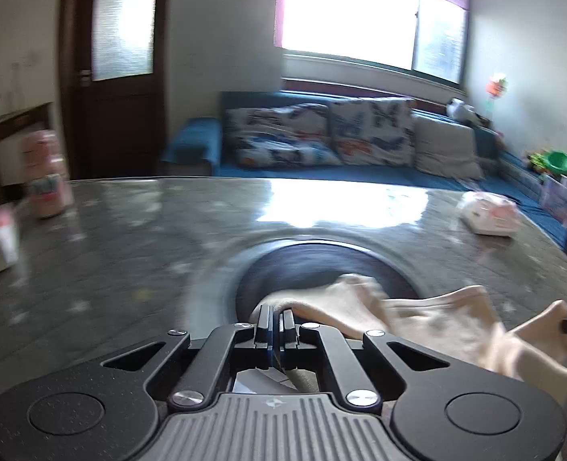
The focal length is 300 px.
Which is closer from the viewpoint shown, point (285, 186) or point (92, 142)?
point (285, 186)

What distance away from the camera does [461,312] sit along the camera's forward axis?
286mm

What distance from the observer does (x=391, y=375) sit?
7.1 cm

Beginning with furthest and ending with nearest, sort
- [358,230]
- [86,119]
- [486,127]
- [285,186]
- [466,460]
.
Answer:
[486,127]
[86,119]
[285,186]
[358,230]
[466,460]

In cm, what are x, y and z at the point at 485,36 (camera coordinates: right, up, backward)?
(205.6, 198.2, -202.4)

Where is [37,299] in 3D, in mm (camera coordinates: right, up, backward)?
(-285, -77, -253)

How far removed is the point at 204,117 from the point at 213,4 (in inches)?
31.38

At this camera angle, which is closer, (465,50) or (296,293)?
(296,293)

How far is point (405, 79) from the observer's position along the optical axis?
242.6cm

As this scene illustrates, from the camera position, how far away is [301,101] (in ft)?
5.84

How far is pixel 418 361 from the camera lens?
0.08 meters

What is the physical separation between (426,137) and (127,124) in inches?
85.54

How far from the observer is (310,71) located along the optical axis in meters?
2.29

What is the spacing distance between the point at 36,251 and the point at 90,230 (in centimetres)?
9.6

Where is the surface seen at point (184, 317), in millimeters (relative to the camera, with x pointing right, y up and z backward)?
(-96, -84, -272)

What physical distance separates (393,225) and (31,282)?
539mm

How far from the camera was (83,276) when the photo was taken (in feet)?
0.98

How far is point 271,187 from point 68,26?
2213 millimetres

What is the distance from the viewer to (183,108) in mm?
1785

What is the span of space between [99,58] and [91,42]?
0.557ft

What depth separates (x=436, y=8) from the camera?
2153mm

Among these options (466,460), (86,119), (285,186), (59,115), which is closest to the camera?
(466,460)

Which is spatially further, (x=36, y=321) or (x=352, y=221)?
(x=352, y=221)
